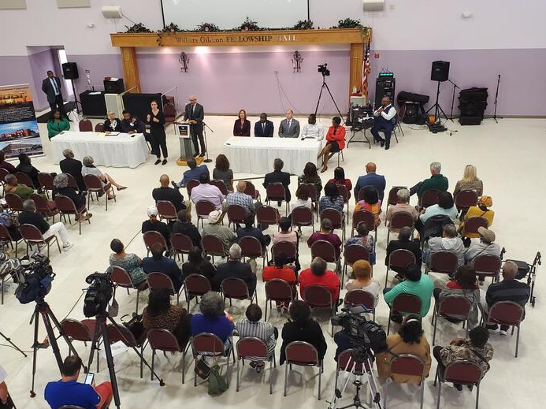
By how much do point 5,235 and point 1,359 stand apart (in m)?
2.42

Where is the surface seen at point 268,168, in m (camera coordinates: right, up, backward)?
(-0.10, 0.76, -11.36)

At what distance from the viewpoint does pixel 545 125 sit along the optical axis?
1385 cm

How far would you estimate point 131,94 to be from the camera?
15.0 meters

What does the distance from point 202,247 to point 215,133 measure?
287 inches

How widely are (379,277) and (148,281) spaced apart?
3.19 meters

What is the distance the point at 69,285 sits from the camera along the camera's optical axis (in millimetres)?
7766

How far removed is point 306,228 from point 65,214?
14.2 ft

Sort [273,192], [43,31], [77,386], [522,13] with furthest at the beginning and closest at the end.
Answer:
[43,31]
[522,13]
[273,192]
[77,386]

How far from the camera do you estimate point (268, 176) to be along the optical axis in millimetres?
9210

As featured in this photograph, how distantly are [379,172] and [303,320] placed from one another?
650 cm

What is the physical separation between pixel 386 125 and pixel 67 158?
6.96 m

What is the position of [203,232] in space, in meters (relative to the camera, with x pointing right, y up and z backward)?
(-0.97, -0.39, -7.55)

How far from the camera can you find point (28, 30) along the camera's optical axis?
1608 cm

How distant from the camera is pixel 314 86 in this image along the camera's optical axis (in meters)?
15.1

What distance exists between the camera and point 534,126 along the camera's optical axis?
1384 centimetres

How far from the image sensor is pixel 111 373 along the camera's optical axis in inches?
193

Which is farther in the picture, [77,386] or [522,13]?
[522,13]

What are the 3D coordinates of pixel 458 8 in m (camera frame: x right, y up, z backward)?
(4.62, 4.90, -13.66)

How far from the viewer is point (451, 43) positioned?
46.0 feet

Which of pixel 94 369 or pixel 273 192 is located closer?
pixel 94 369

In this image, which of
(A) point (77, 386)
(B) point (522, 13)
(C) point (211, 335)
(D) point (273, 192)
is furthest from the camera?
(B) point (522, 13)
